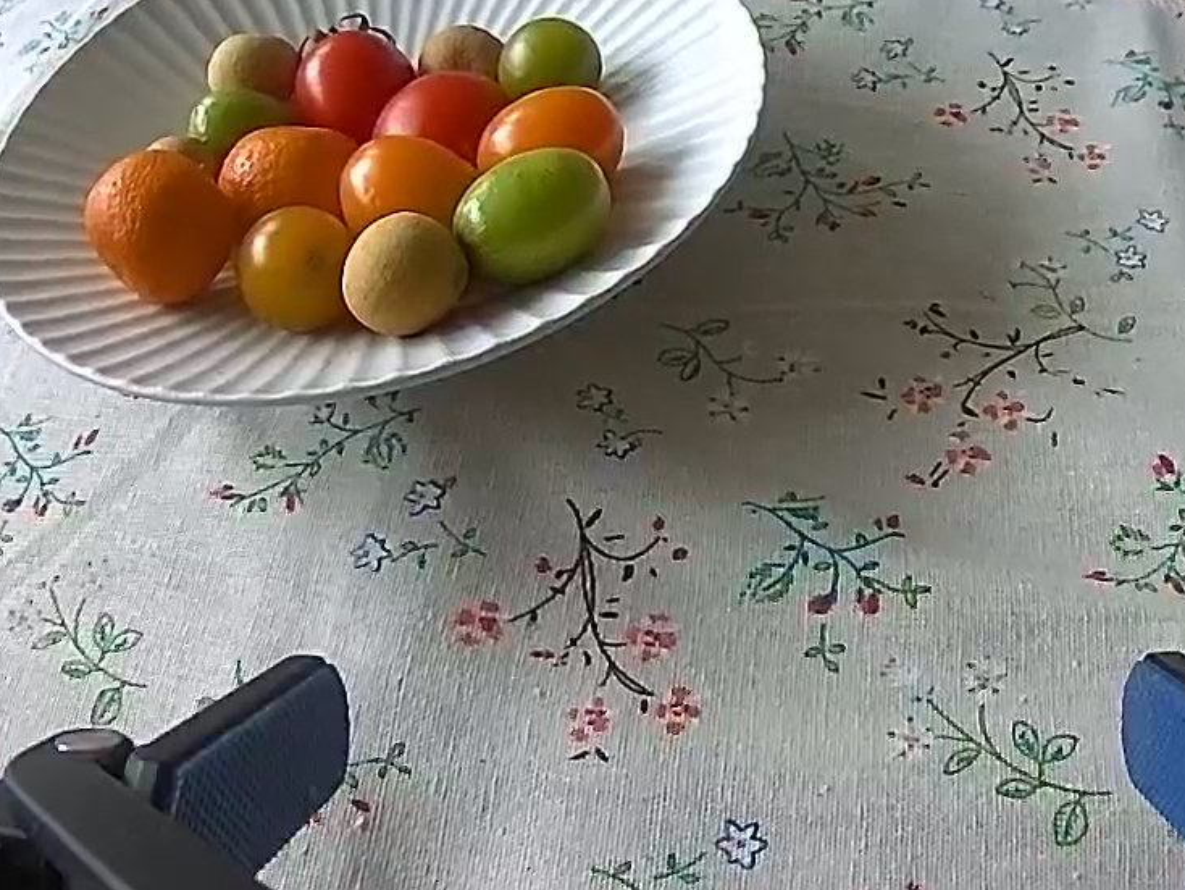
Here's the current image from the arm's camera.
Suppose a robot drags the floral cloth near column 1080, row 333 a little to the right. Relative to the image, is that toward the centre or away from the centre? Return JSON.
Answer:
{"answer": "away from the centre"}
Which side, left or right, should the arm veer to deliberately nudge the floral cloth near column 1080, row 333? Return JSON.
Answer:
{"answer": "right"}
